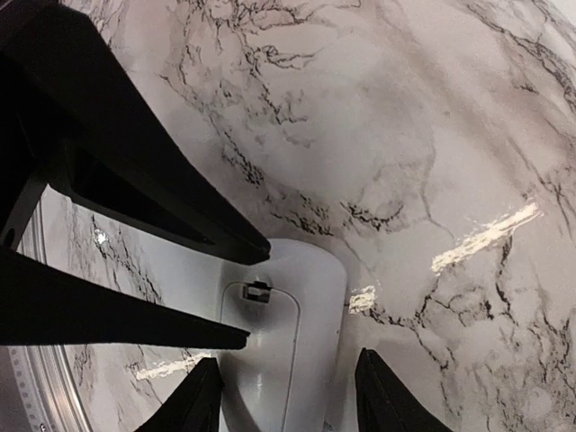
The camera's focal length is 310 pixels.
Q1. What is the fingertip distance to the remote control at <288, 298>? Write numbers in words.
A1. one inch

